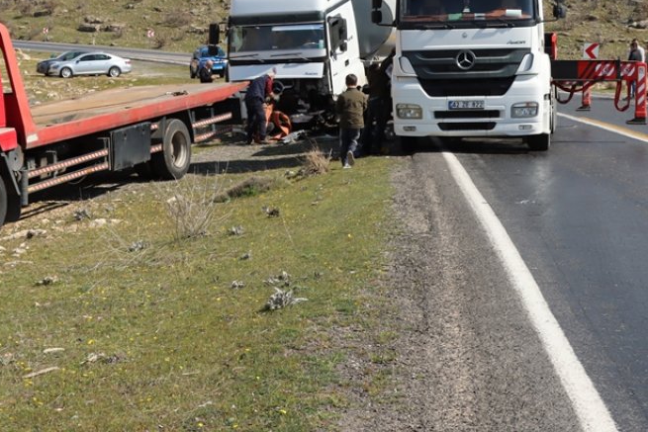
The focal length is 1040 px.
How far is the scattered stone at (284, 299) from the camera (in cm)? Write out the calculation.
Endpoints: (262, 310), (304, 297)
Real size ≈ 32.0 cm
Size in pixels = √((304 - 262)² + (310 - 297)²) = 44 px
Distance = focal length · real size / size in pixels = 1040 · 32.0 / 44 = 756.4 cm
